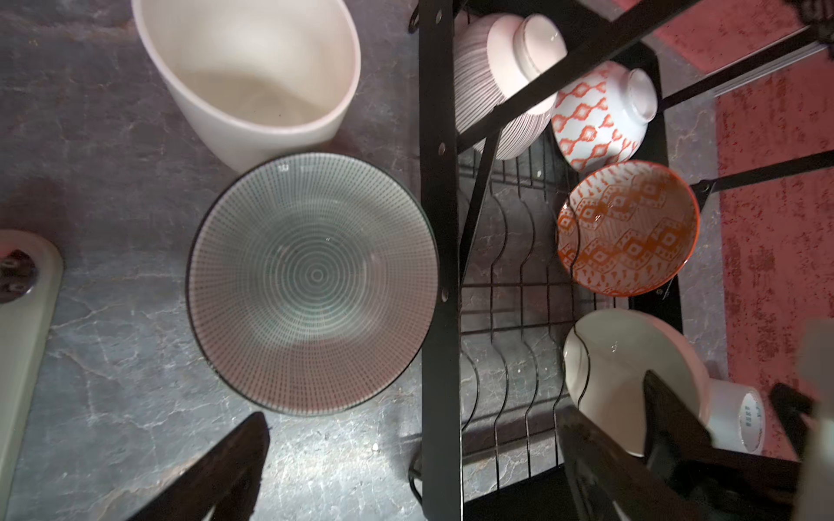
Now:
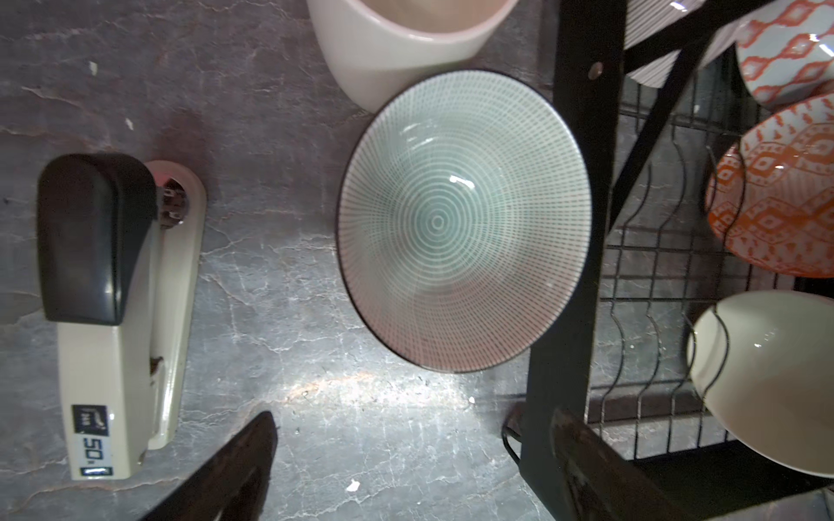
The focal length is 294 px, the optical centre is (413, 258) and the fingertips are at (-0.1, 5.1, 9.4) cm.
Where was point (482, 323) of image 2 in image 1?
[357, 364]
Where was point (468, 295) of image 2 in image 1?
[348, 339]
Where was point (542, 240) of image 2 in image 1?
[407, 284]
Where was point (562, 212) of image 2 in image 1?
[418, 260]
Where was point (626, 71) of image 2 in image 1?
[459, 151]
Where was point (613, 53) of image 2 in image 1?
[450, 137]
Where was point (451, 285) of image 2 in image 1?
[333, 332]
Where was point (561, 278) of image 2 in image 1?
[421, 315]
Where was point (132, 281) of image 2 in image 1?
out of view
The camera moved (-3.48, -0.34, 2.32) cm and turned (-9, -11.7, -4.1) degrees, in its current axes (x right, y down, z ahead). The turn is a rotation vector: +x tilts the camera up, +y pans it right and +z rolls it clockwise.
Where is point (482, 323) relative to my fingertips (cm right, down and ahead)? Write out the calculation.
Match in image 1: (357, 364)
Lens distortion: small
With the camera's turn undone = (357, 364) rotated by (9, 11.7, 4.1) degrees = (413, 311)
Disparity in x = 413 - 482 = -69 px
Pixels from centre = 413 - 413 = 0 px
Depth = (focal length * move right - pixels from centre * move ahead) / disparity = (294 * (-3.48) - 0 * 2.32) / (-69) = (-1023.12 - 0) / (-69) = -1023.12 / (-69) = 14.8 cm
Right of the camera ~ 3.5 cm
Down from the camera ~ 3.1 cm
From the fingertips = (right, down, depth) - fingertips = (3.5, 3.1, 14.8) - (-0.1, 5.1, 9.4) = (3.6, -2.0, 5.4) cm
Between the fingers? no
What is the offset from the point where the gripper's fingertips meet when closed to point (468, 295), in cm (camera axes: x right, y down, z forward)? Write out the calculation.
Match in image 1: (348, 339)
Lens distortion: small
With the camera's turn undone = (348, 339) rotated by (9, 11.7, 4.1) degrees = (406, 287)
Disparity in x = 406 - 468 = -62 px
Pixels from centre = 406 - 413 = -7 px
Depth = (focal length * move right - pixels from centre * move ahead) / disparity = (294 * (-3.48) - (-7) * 2.32) / (-62) = (-1023.12 - (-16.24)) / (-62) = -1006.88 / (-62) = 16.2 cm
Right of the camera = (x - centre x) * depth / focal length = (468 - 413) * 16.2 / 294 = 3.0 cm
Down from the camera = (y - centre y) * depth / focal length = (295 - 258) * 16.2 / 294 = 2.0 cm
From the fingertips = (right, down, depth) - fingertips = (3.0, 2.0, 16.2) - (-0.1, 5.1, 9.4) = (3.1, -3.1, 6.8) cm
Between the fingers? no
